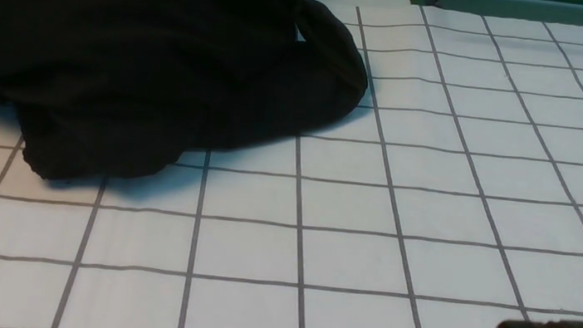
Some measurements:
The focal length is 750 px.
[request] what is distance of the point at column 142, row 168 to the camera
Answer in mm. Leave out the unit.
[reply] 316
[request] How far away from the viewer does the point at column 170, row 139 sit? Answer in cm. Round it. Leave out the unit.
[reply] 32
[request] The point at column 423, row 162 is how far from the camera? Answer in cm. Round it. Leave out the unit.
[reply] 38
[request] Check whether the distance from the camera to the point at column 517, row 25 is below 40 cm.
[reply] No
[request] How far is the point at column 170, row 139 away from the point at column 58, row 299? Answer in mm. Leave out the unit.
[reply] 87
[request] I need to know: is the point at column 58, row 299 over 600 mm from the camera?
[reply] No
